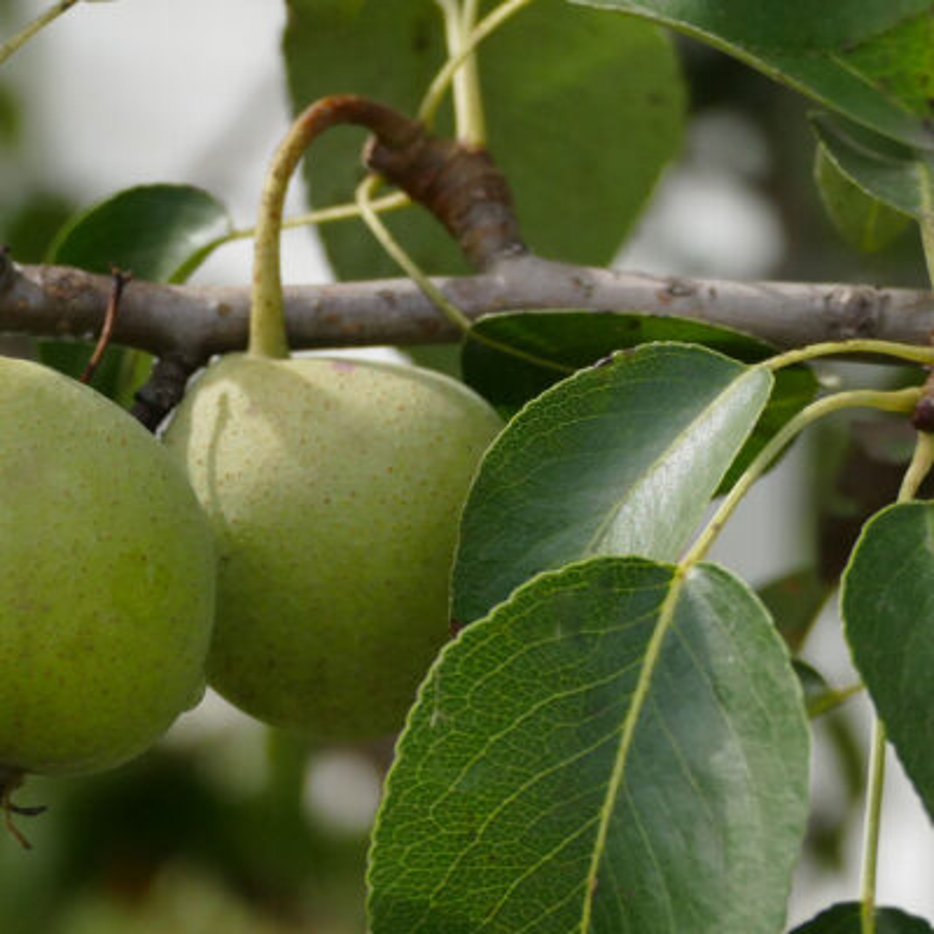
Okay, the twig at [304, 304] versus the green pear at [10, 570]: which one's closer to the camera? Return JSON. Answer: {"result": "green pear"}
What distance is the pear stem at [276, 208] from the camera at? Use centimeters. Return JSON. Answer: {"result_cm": 45.2}
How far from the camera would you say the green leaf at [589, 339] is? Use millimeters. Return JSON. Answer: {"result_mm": 425}
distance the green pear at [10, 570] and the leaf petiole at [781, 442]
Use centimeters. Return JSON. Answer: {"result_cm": 11.3}
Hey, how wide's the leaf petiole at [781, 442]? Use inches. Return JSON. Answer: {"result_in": 0.1}
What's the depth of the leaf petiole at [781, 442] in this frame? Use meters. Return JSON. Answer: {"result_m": 0.398}
